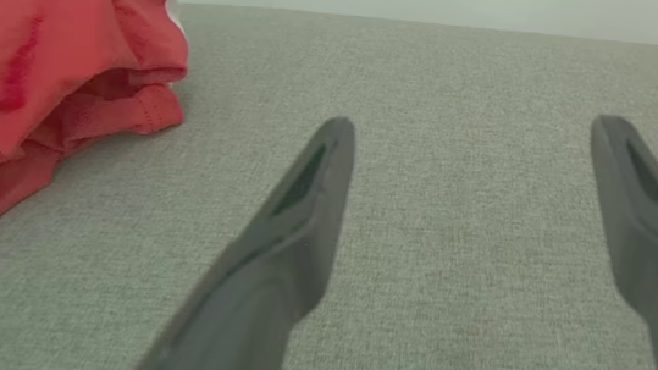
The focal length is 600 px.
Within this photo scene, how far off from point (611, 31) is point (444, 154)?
39.3cm

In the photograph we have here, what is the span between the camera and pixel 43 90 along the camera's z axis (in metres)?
0.272

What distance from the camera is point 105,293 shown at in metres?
0.262

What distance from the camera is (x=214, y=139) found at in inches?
13.02

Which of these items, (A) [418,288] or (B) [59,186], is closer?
(A) [418,288]

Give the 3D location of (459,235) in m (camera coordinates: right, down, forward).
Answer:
(0.057, 0.023, 0.265)

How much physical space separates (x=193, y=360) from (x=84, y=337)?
0.194 meters

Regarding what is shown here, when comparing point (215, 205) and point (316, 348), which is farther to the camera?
point (215, 205)

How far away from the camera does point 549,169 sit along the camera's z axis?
291mm

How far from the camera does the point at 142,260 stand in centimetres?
27.2

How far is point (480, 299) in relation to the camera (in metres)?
0.240

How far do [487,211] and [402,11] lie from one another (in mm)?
389

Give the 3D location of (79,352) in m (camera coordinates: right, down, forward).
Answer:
(-0.085, 0.057, 0.245)

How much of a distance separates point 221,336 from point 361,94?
0.960 ft

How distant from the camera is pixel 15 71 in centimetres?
27.8

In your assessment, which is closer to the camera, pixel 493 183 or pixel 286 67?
pixel 493 183

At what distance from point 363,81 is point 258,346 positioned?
305mm

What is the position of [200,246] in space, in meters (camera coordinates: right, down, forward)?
(-0.051, 0.024, 0.274)

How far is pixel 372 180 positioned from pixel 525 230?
76 mm

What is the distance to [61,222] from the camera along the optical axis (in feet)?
0.965

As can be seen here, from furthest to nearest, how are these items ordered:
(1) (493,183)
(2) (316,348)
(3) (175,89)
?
(3) (175,89) > (1) (493,183) > (2) (316,348)

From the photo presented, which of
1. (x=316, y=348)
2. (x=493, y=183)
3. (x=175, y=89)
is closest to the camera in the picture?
(x=316, y=348)

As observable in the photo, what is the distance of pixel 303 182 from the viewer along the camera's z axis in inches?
3.77
